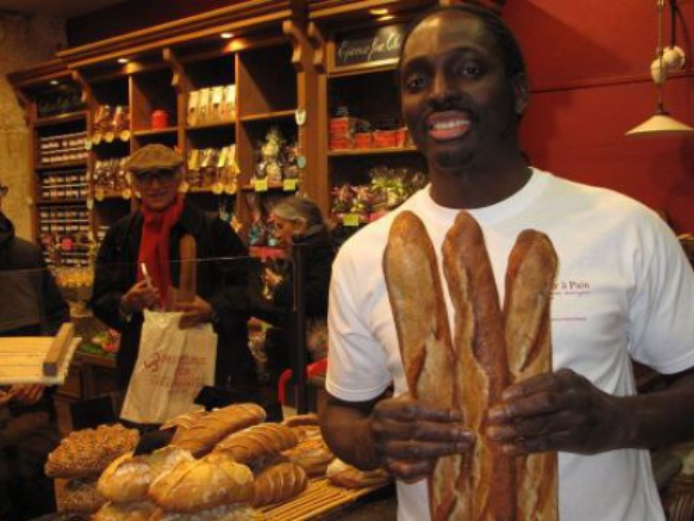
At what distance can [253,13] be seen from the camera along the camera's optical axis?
150 inches

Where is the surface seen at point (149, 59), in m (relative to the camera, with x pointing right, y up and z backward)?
(-1.27, 1.29, -4.67)

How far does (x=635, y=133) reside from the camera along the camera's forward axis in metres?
3.04

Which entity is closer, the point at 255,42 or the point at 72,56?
the point at 255,42

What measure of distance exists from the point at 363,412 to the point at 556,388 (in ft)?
1.24

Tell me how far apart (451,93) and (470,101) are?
31 millimetres

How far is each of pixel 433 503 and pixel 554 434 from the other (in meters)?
0.23

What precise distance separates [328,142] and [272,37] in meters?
0.65

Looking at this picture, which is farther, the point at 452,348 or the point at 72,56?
the point at 72,56

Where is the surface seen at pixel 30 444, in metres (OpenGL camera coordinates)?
(-0.75, -0.43, -1.70)

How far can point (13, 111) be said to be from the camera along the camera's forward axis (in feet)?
19.9

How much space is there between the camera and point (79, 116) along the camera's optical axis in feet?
17.8

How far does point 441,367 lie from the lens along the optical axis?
105 cm

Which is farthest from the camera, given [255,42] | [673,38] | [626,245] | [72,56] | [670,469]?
[72,56]

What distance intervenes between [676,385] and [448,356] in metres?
0.32

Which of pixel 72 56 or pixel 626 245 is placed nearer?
pixel 626 245

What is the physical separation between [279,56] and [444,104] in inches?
137

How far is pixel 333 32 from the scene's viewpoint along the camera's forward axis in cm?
375

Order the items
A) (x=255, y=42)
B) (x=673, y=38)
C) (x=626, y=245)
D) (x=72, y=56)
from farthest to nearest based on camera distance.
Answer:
(x=72, y=56), (x=255, y=42), (x=673, y=38), (x=626, y=245)

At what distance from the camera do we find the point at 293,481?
60.4 inches

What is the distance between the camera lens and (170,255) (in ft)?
8.30

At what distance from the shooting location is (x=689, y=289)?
3.41ft

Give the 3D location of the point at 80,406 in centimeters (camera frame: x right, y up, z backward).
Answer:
(-61, -34, -167)
